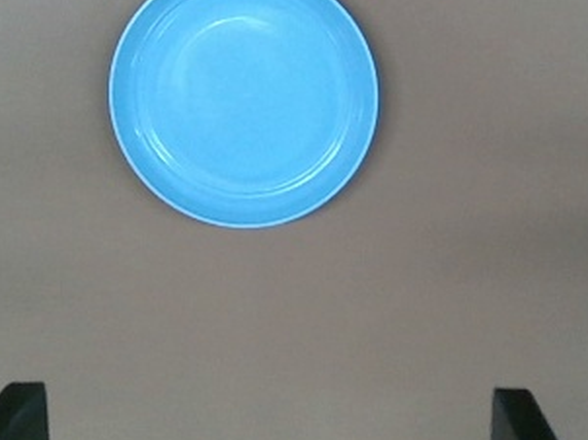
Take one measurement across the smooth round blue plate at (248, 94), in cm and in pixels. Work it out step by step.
Actual size: about 20.4 cm
Opposite edges: (150, 189), (337, 2)
Apparent size = sqrt((337 - 150)^2 + (189 - 2)^2) = 264 px
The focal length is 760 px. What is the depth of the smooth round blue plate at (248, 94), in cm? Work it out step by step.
Depth = focal length * actual size / apparent size = 760 * 20.4 / 264 = 58.7 cm
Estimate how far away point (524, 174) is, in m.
0.59
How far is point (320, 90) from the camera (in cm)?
57.5
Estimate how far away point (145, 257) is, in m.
0.61
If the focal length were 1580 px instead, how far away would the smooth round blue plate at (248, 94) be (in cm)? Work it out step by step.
Depth = focal length * actual size / apparent size = 1580 * 20.4 / 264 = 122.1 cm
